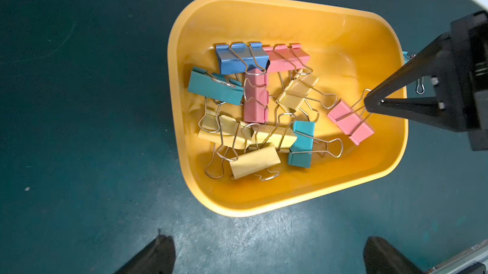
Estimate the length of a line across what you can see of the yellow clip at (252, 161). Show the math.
Physical span ≈ 4.8 cm
Endpoints: (231, 169), (276, 153)
Span in pixels = sqrt((276 - 231)^2 + (169 - 153)^2) = 48 px
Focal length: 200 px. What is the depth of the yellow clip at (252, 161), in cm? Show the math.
Distance = focal length * physical span / span in pixels = 200 * 4.8 / 48 = 20.0 cm
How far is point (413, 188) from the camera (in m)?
0.33
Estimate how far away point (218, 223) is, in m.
0.21
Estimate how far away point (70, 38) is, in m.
0.17
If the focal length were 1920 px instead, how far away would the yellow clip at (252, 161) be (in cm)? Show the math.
Distance = focal length * physical span / span in pixels = 1920 * 4.8 / 48 = 192.0 cm
